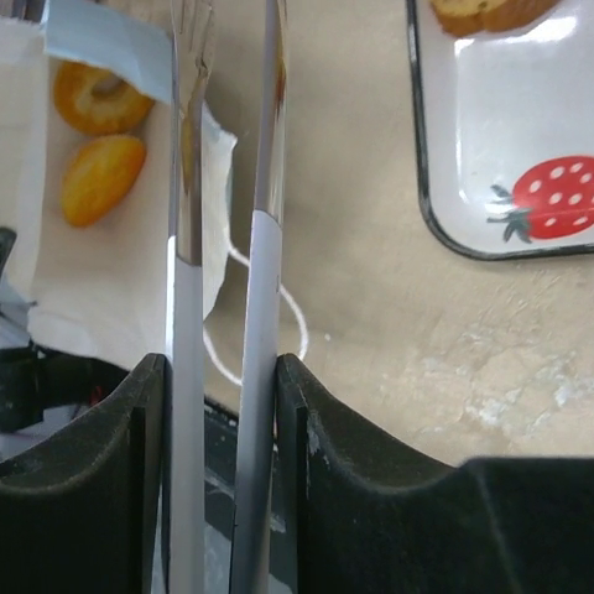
Give me the fingertip distance to the white strawberry-print tray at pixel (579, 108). approx. 25.3 cm
